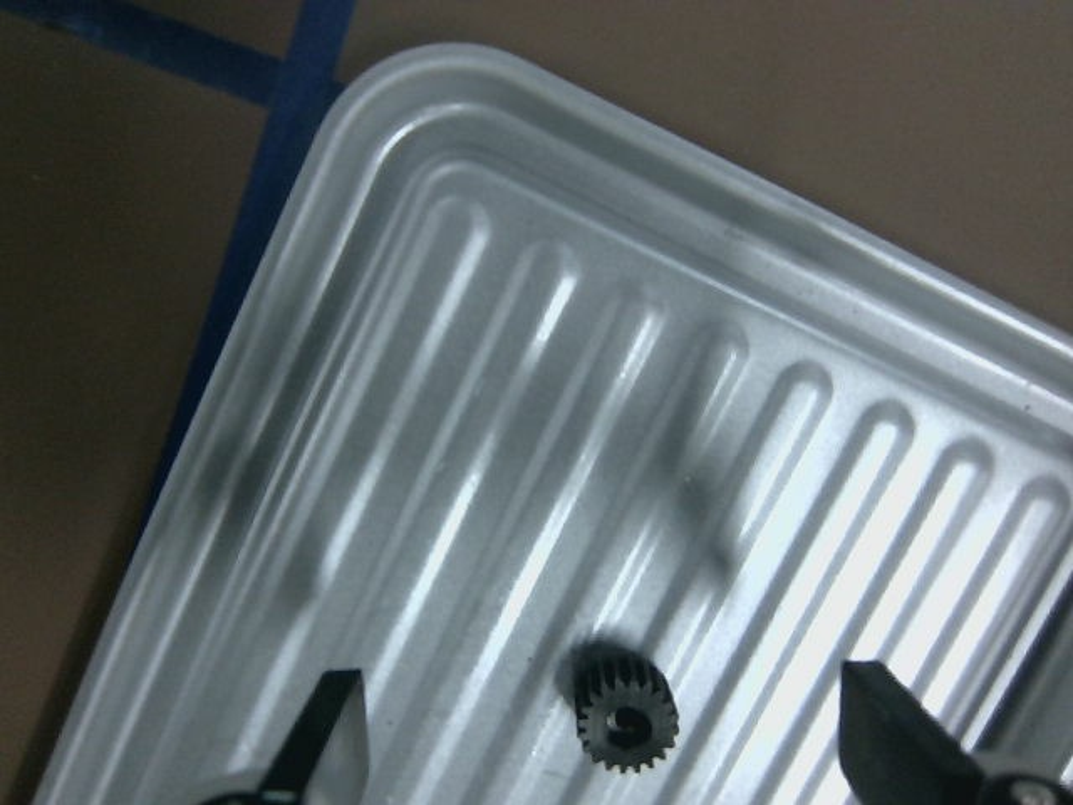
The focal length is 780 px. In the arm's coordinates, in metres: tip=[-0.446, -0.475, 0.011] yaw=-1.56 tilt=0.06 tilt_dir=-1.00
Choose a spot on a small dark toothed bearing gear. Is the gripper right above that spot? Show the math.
Small dark toothed bearing gear: at (624, 703)
Spot straight below the gripper: (592, 667)
Gap right in the picture ≈ 0.007 m
Gap up in the picture ≈ -0.006 m
Picture right, in the arm's axes = (cos(yaw), sin(yaw)) = (cos(-1.56), sin(-1.56)) = (0.011, -1.000)
Picture up, in the arm's axes = (-sin(yaw), cos(yaw)) = (1.000, 0.011)
Move = gap right · picture right + gap up · picture up = 0.007 · (0.011, -1.000) + (-0.006) · (1.000, 0.011) = (-0.006, -0.007) m
New position = tip + move = (-0.446, -0.475) + (-0.006, -0.007) = (-0.452, -0.482) m
Length of the move = √((-0.006)² + (-0.007)²) = 0.009 m
Lined up (within 0.02 m)? 0.009 < 0.02, so yes
